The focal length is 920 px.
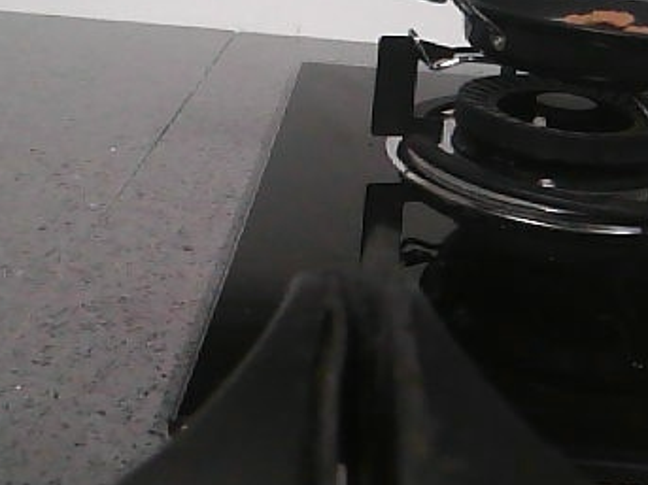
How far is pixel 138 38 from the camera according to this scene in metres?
0.68

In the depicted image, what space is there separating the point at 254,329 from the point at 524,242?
13.4cm

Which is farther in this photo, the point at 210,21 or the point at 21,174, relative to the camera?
the point at 210,21

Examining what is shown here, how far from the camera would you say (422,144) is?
445 millimetres

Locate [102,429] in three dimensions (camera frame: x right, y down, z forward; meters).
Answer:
(-0.061, 0.051, 0.269)

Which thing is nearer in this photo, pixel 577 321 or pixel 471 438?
pixel 471 438

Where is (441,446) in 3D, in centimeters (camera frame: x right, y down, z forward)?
(1.0, 1.7, 8.0)

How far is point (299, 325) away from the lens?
0.11 metres

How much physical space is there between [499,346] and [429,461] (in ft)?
0.80

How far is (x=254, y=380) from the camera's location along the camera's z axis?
0.09m

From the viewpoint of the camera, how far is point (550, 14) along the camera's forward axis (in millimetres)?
507

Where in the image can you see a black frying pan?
(628, 33)

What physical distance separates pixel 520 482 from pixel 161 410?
21.6 centimetres

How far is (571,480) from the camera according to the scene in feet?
0.25

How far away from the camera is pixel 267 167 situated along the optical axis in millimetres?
451

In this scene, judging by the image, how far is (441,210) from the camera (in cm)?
41.3

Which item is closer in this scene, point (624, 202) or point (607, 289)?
point (607, 289)

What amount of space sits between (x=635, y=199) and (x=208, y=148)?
0.700 ft
